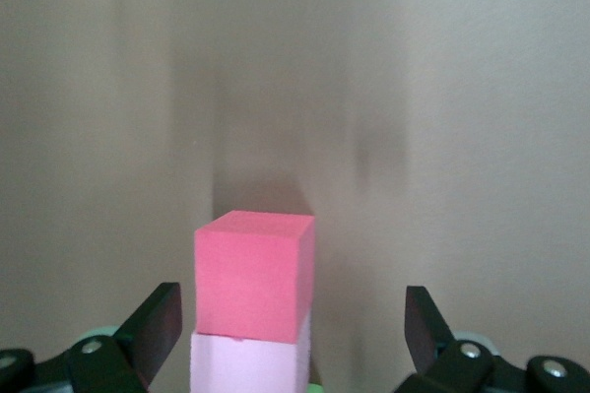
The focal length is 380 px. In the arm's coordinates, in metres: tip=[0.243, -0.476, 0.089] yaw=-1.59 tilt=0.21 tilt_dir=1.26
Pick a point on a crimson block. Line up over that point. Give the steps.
Crimson block: at (254, 275)
Going straight down, the gripper lands at: (332, 247)
Gap right in the picture: about -0.032 m
Gap up in the picture: about -0.001 m
Picture right, in the arm's axes = (cos(yaw), sin(yaw)) = (cos(-1.59), sin(-1.59)) = (-0.019, -1.000)
Picture up, in the arm's axes = (-sin(yaw), cos(yaw)) = (1.000, -0.019)
Move = gap right * picture right + gap up * picture up = -0.032 * (-0.019, -1.000) + (-0.001) * (1.000, -0.019) = (0.000, 0.032) m
Goal = tip + move = (0.243, -0.476) + (0.000, 0.032) = (0.243, -0.444) m
Distance to move = sqrt(0.000^2 + 0.032^2) = 0.032 m
Lined up already (within 0.02 m)? 0.032 >= 0.02, so no
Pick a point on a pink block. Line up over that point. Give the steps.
Pink block: at (252, 363)
Going straight down, the gripper lands at: (332, 247)
Gap right in the picture: about -0.036 m
Gap up in the picture: about -0.053 m
Picture right, in the arm's axes = (cos(yaw), sin(yaw)) = (cos(-1.59), sin(-1.59)) = (-0.019, -1.000)
Picture up, in the arm's axes = (-sin(yaw), cos(yaw)) = (1.000, -0.019)
Move = gap right * picture right + gap up * picture up = -0.036 * (-0.019, -1.000) + (-0.053) * (1.000, -0.019) = (-0.052, 0.037) m
Goal = tip + move = (0.243, -0.476) + (-0.052, 0.037) = (0.191, -0.439) m
Distance to move = sqrt((-0.052)^2 + 0.037^2) = 0.064 m
Lined up already (within 0.02 m)? 0.064 >= 0.02, so no
